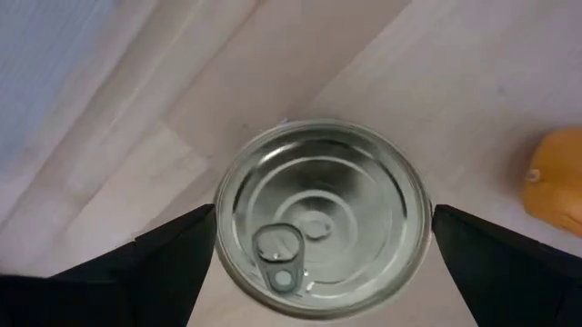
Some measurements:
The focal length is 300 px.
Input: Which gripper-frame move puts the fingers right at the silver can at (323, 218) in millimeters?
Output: Right: 4 millimetres, then down: 15 millimetres, then forward: 26 millimetres
